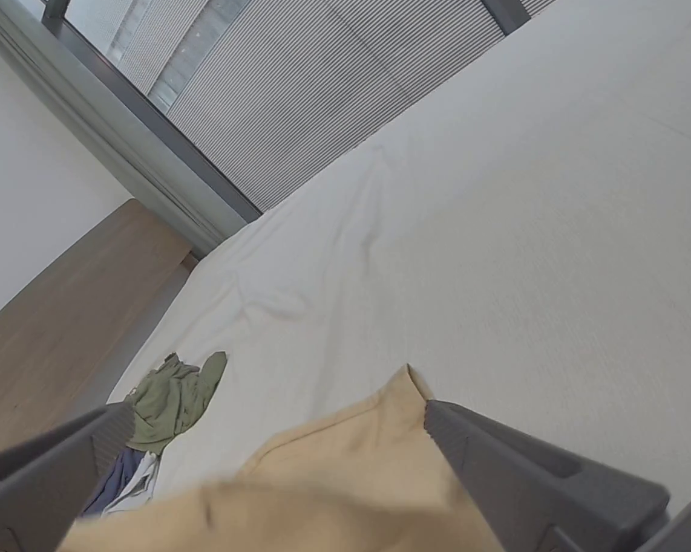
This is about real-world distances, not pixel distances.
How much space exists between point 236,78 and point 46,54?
982 millimetres

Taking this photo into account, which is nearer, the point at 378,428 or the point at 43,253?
the point at 378,428

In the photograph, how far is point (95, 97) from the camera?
98.5cm

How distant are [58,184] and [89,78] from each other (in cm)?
52.8

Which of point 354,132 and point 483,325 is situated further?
point 354,132

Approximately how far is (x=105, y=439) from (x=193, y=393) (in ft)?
1.415

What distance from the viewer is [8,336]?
64.4 cm

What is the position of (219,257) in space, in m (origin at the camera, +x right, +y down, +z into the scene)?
(-0.489, -0.070, 1.155)

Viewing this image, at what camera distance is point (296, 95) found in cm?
117.5

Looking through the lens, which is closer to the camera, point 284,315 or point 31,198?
point 284,315

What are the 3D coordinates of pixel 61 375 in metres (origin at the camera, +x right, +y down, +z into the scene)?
(-0.907, 0.356, 0.745)

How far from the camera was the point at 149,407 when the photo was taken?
43.8cm

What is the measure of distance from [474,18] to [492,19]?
0.069 m

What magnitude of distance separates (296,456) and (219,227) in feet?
4.266

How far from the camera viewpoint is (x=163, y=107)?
49.27 inches

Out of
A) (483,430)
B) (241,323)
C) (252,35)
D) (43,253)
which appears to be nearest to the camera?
(483,430)

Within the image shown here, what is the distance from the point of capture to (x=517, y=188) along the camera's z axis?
0.310 m

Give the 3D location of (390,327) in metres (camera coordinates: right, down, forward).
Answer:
(0.043, 0.049, 0.302)

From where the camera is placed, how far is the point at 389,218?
45.9 centimetres

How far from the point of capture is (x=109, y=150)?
1.134 m

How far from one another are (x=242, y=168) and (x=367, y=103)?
2.231 ft

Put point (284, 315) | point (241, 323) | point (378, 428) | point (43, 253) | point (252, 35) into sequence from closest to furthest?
point (378, 428) → point (284, 315) → point (241, 323) → point (43, 253) → point (252, 35)

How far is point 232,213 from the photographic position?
1363 millimetres
